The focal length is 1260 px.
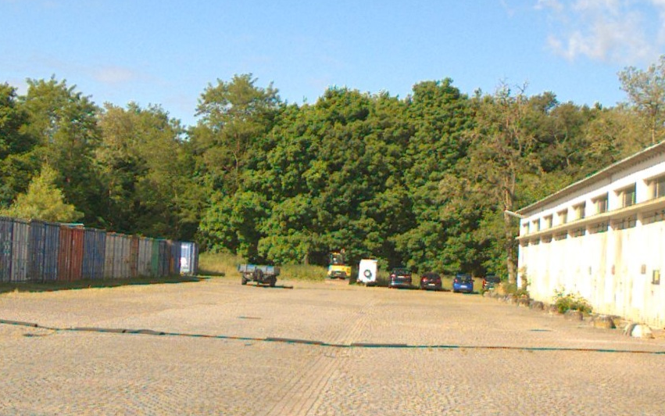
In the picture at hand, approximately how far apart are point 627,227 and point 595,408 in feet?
114

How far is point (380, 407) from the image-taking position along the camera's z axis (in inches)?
560

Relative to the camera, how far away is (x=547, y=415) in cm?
1412

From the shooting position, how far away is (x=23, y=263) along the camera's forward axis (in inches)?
2028

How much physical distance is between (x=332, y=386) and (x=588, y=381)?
445 cm

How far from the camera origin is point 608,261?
51390 mm

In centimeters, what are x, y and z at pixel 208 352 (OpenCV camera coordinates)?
(-214, 235, 2150)

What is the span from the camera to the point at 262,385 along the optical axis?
646 inches

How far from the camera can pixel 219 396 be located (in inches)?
570

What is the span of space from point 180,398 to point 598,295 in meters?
42.6

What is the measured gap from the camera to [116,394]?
1362 cm

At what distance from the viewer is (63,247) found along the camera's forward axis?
58219mm

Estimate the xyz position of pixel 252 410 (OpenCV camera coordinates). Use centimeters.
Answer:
(-85, 203, 1317)

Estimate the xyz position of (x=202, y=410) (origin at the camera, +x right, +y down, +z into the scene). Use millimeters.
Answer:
(-1332, 1971, 12770)

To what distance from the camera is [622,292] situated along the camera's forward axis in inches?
1919

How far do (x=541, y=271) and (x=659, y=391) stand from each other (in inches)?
2295
